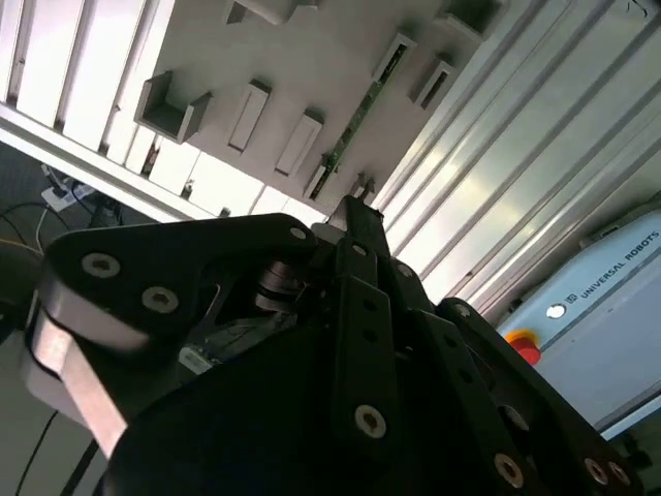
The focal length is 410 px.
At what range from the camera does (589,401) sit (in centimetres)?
45.3

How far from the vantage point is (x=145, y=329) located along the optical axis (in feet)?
0.218

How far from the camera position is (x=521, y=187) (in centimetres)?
36.2

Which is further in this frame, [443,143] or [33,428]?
[33,428]

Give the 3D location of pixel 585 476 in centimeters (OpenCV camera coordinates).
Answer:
(4.9, 4.4, 7.7)

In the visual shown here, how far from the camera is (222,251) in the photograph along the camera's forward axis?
92mm

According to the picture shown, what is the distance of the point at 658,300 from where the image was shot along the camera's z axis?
0.377 meters

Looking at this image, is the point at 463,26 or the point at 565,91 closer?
the point at 463,26

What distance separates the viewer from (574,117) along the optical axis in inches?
12.89

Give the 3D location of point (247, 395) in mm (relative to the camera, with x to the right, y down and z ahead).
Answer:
(-13, 24, 67)

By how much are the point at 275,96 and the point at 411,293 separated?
252mm

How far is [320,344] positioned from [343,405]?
0.070ft

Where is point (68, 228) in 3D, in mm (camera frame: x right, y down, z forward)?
(-881, -57, 1372)

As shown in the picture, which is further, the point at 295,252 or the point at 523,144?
the point at 523,144

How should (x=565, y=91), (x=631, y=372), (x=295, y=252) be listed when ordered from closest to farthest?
1. (x=295, y=252)
2. (x=565, y=91)
3. (x=631, y=372)

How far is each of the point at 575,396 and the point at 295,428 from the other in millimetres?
495

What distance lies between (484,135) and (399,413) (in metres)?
0.319

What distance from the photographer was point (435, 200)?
373 mm

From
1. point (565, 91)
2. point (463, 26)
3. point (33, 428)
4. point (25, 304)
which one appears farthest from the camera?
point (33, 428)

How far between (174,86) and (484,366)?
314 mm

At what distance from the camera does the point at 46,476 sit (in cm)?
146.2

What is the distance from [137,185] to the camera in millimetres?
377

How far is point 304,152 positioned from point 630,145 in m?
0.272
